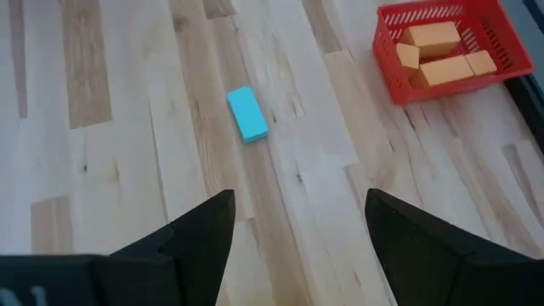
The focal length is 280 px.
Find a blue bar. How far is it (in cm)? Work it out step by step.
Pixel: (247, 114)
Endpoints: (238, 88), (257, 139)
Apparent span = √((257 - 238)² + (139 - 88)²) = 54 px
Actual span ≈ 6.3 cm
Depth = focal length · actual span / apparent span = 280 · 6.3 / 54 = 32.7 cm
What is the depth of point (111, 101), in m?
0.321
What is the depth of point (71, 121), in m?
0.311
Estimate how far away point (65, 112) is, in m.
0.314
